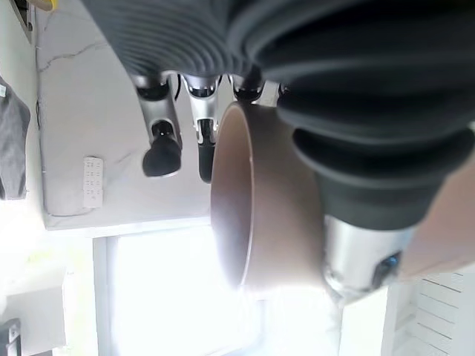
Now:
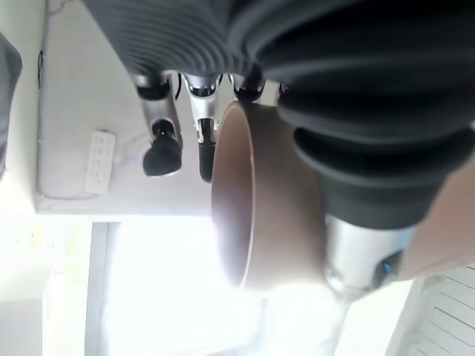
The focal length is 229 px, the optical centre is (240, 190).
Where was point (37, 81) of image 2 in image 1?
[37, 124]
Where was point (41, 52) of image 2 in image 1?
[37, 102]
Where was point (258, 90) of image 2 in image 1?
on the gripper
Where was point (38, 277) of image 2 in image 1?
[55, 275]
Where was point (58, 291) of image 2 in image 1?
[71, 288]
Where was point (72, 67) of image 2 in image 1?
[62, 109]
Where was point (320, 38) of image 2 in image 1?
on the gripper
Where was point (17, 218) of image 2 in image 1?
[34, 231]
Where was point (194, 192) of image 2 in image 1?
[175, 198]
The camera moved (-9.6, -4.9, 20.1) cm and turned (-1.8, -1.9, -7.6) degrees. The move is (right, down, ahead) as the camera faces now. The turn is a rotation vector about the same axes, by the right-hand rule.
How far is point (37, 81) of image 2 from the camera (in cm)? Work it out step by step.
Same point in image 1: (37, 124)
Lens distortion: small
With the camera's turn undone = (37, 124) rotated by (1.8, 1.9, 7.6) degrees = (59, 93)
Parallax in x = 59 - 37 = 22 px
Pixels from centre = 59 - 240 = -181 px
Depth = (focal length * move right - pixels from centre * move ahead) / parallax = (229 * (-9.6) - (-181) * 20.1) / 22 = (-2198.4 - (-3638.1)) / 22 = 1439.7 / 22 = 65.4 cm
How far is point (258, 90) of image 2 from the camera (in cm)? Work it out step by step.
Same point in image 1: it moves with the camera, so can't triangulate
Depth by eye ~ 12.1 cm
